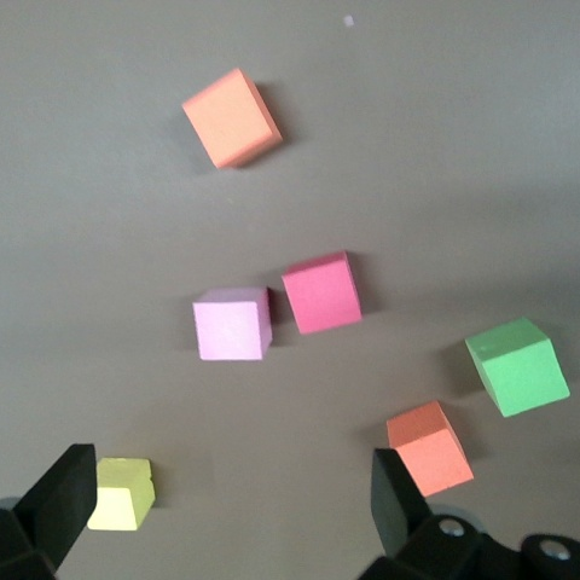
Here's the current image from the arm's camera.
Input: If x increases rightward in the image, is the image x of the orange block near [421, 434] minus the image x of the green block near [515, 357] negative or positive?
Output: negative
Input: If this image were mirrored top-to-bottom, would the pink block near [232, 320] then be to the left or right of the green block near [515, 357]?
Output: left
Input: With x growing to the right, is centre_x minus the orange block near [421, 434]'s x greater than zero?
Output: no
